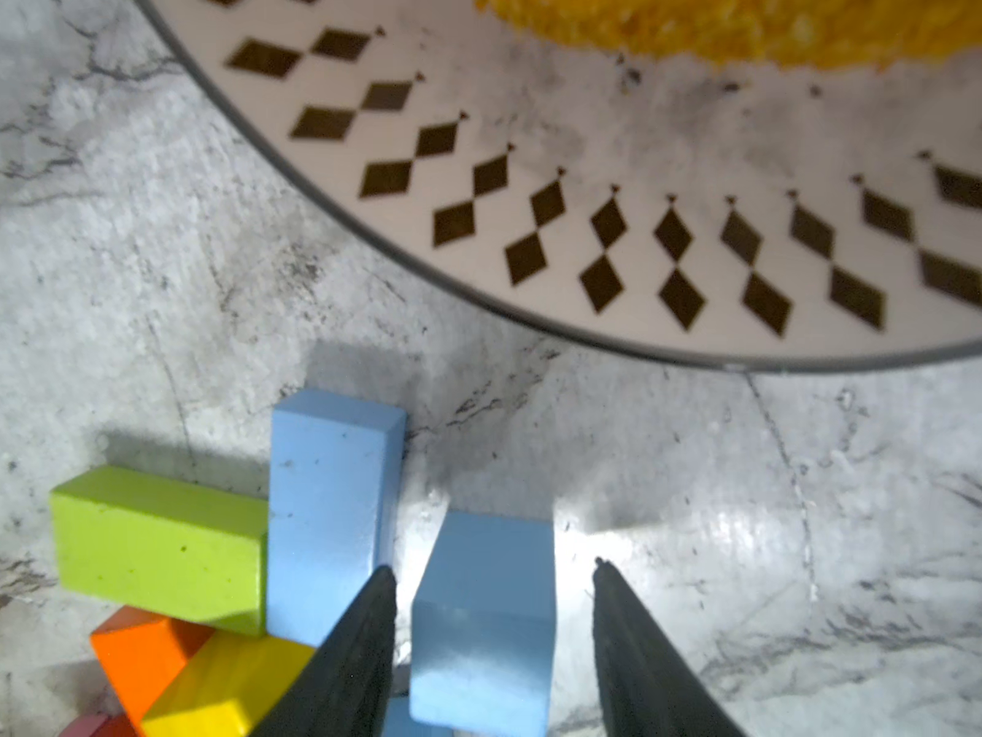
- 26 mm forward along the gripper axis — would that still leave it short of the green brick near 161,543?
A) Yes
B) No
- B
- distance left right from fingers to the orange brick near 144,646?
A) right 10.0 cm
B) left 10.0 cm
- B
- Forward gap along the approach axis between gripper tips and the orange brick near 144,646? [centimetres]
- 0.7 cm.
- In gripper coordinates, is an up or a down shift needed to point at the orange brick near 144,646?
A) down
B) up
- A
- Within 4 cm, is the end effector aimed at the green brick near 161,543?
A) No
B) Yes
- A
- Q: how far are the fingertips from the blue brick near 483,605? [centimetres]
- 1.2 cm.
